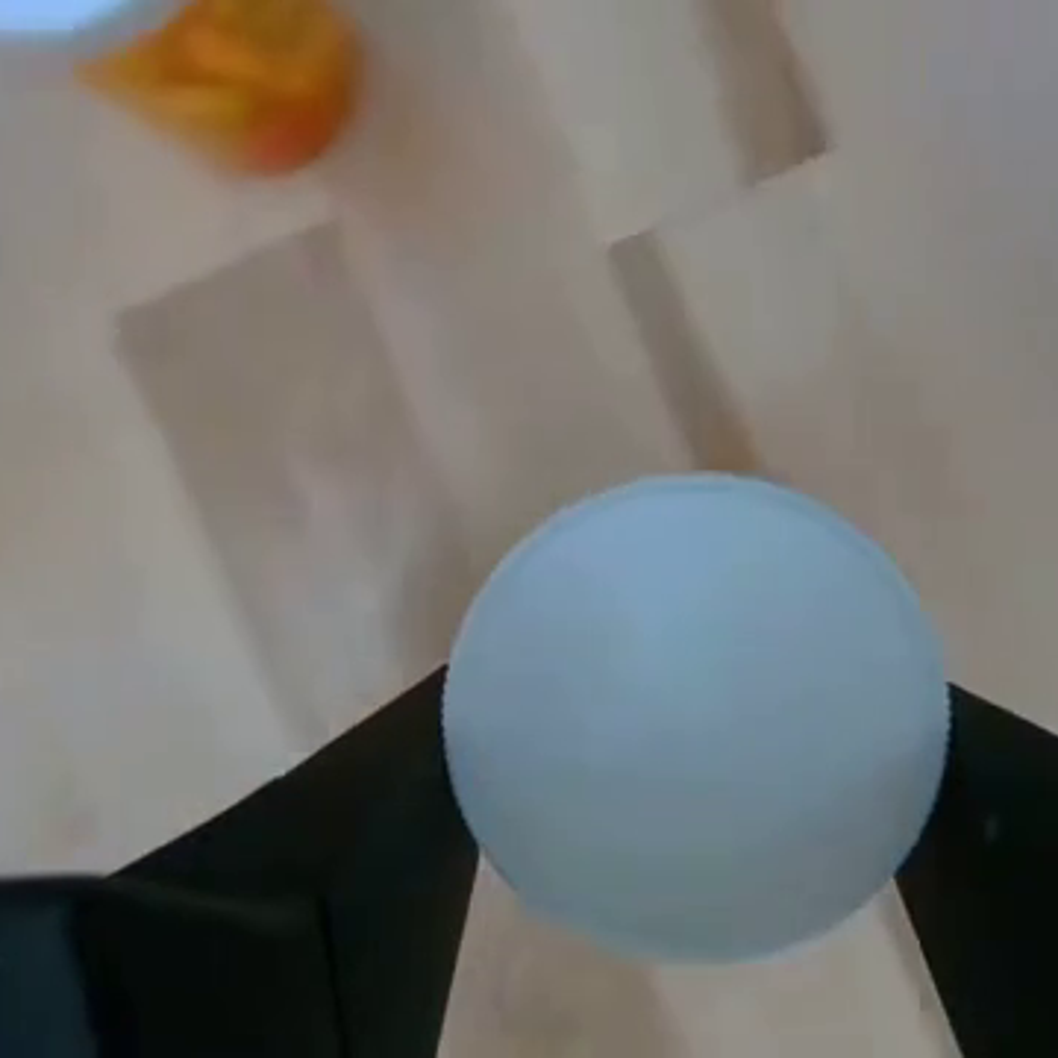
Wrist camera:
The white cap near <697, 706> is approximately 4.5 cm in width.
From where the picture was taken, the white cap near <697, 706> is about 8.7 cm away.
